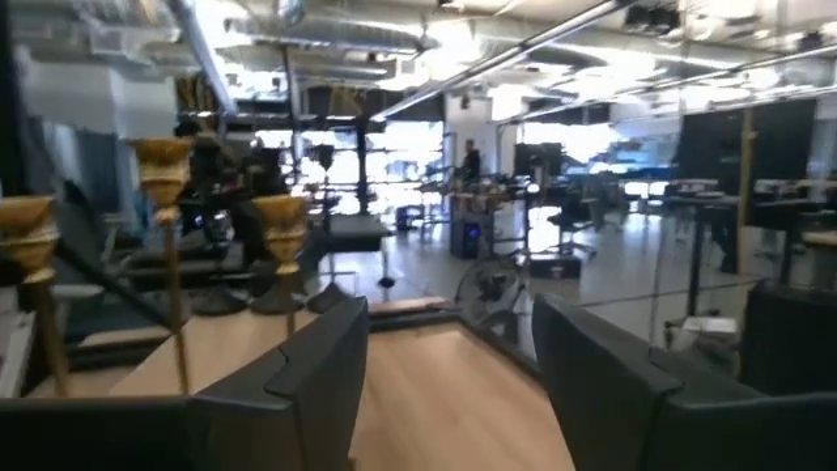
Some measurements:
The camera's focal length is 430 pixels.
**In the end effector's frame, where vertically is the gold holder at [161, 152] compared with the gripper's line of pointing in mm? Roughly is fine.**
Up by 18 mm.

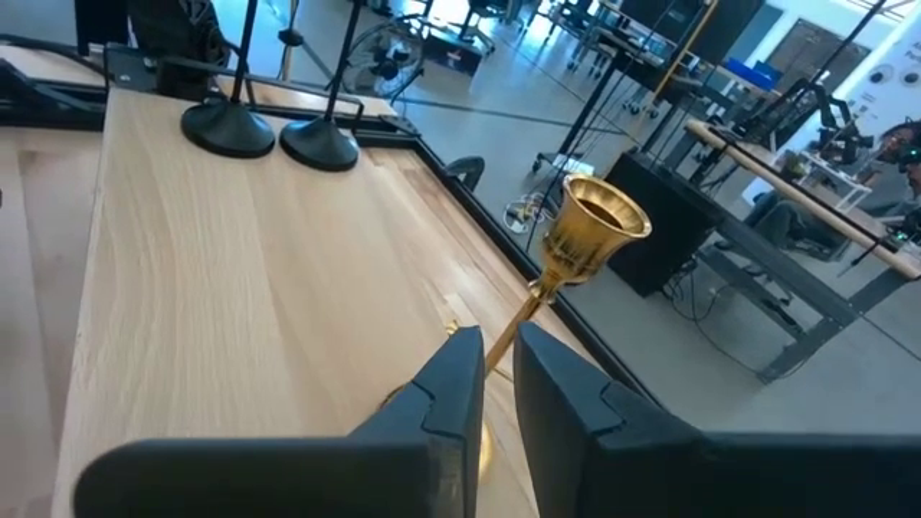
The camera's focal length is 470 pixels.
**In the end effector's frame, where vertically is the gold holder at [602, 222] compared with the gripper's line of pointing in mm? Roughly is fine.**
Up by 15 mm.

